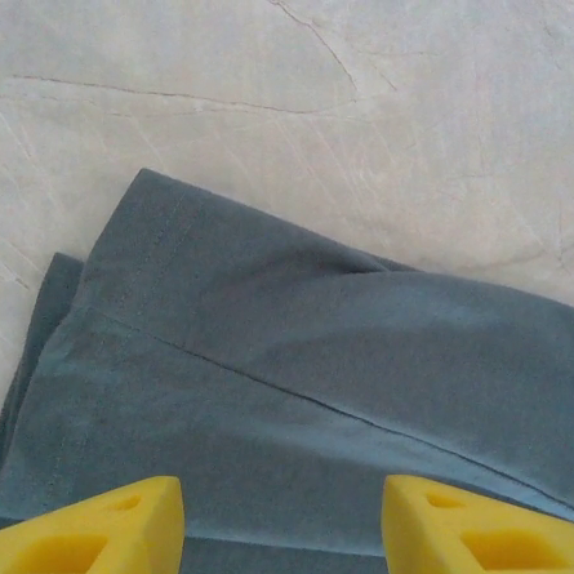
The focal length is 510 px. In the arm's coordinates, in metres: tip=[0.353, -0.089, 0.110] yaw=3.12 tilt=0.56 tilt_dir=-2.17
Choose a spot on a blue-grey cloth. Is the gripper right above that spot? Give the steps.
Blue-grey cloth: pixel (263, 361)
Where the gripper would land: (201, 417)
Offset right in the image ≈ 0.021 m
Offset up in the image ≈ 0.018 m
Image right, in the arm's axes = (cos(yaw), sin(yaw)) = (cos(3.12), sin(3.12)) = (-1.000, 0.022)
Image up, in the arm's axes = (-sin(yaw), cos(yaw)) = (-0.022, -1.000)
Move = offset right × image right + offset up × image up = 0.021 × (-1.000, 0.022) + 0.018 × (-0.022, -1.000) = (-0.021, -0.018) m
New position = tip + move = (0.353, -0.089) + (-0.021, -0.018) = (0.332, -0.107) m
Distance to move = √((-0.021)² + (-0.018)²) = 0.028 m
Lined up (within 0.02 m)? 0.028 ≥ 0.02, so no
